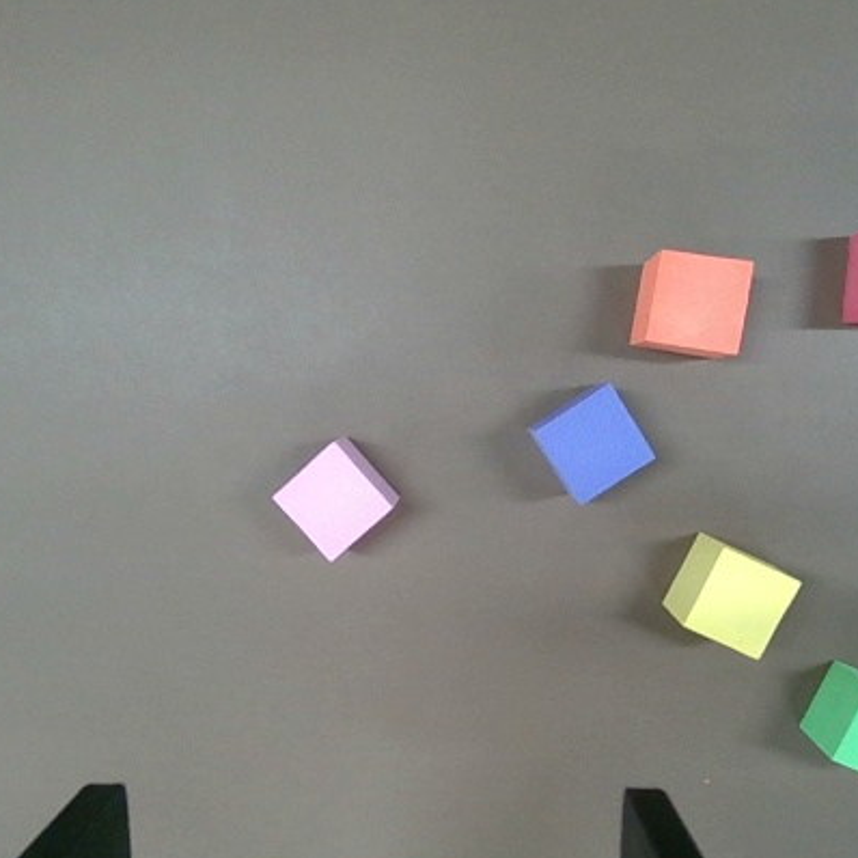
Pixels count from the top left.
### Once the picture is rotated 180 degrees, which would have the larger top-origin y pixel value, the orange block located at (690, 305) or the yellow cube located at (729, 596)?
the orange block

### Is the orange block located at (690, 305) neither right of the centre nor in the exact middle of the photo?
no

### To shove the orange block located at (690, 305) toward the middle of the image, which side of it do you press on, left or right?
right

